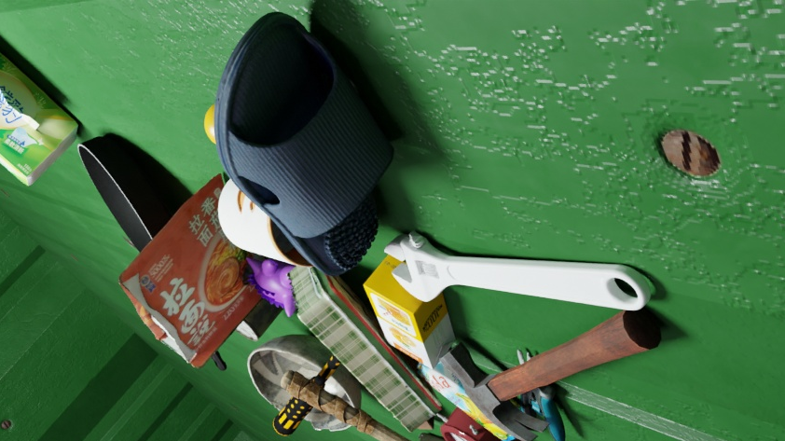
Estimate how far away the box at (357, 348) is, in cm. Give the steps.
Edges: (292, 268), (431, 426)
Actual size ≈ 22.8 cm
Size in pixels = √((431 − 292)² + (426 − 268)²) = 210 px
Focal length ≈ 860 px
Depth = focal length × actual size / size in pixels = 860 × 22.8 / 210 = 93.4 cm
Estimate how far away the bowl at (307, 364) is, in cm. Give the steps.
Edges: (264, 343), (348, 426)
Actual size ≈ 17.2 cm
Size in pixels = √((348 − 264)² + (426 − 343)²) = 118 px
Depth = focal length × actual size / size in pixels = 860 × 17.2 / 118 = 125.4 cm
